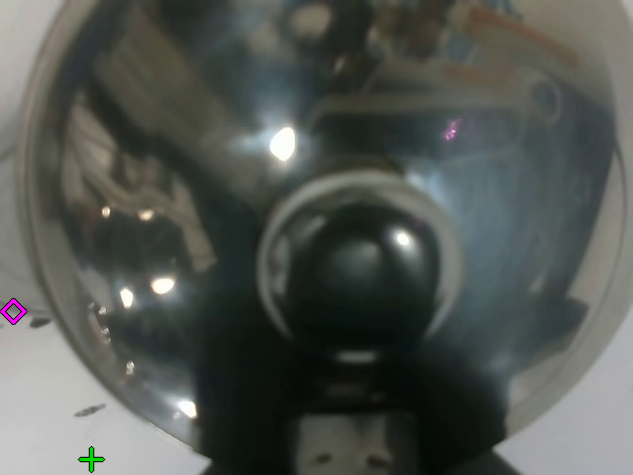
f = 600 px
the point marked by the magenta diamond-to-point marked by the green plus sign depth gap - 5 in.
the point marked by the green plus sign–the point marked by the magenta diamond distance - 7 in.
